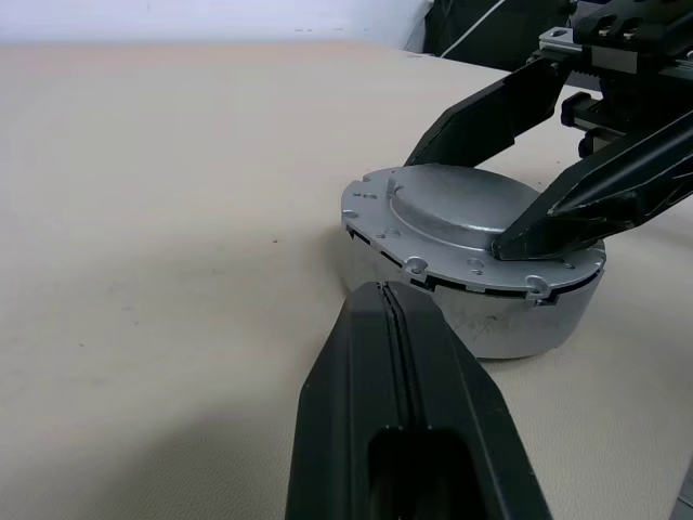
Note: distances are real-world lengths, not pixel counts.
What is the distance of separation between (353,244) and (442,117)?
7.8 cm

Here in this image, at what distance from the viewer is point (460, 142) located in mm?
179

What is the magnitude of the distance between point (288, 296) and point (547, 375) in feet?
0.32

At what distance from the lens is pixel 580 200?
11.9 cm

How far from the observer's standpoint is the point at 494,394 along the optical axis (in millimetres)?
63

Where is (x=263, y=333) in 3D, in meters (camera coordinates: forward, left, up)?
(0.148, 0.029, -0.025)

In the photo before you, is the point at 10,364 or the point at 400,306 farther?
the point at 10,364

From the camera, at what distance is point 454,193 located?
156 mm

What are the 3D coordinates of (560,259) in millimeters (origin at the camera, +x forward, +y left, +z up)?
(135, -69, 1)

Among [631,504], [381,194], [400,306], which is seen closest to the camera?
[400,306]

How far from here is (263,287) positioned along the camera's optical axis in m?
0.17

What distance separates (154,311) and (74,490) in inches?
2.51

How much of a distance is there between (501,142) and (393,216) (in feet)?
0.23

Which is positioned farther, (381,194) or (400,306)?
(381,194)

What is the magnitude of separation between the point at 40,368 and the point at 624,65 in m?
0.21

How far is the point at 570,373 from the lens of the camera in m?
0.15

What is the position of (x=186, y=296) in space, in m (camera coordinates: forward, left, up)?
(0.160, 0.060, -0.013)

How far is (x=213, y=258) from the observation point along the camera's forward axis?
0.18 meters

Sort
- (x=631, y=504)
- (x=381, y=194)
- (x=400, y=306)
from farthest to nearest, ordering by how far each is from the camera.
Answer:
(x=381, y=194) → (x=631, y=504) → (x=400, y=306)

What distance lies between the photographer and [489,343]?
0.440ft

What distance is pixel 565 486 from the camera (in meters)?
0.11

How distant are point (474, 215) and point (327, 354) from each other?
89mm

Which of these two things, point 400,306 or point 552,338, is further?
point 552,338
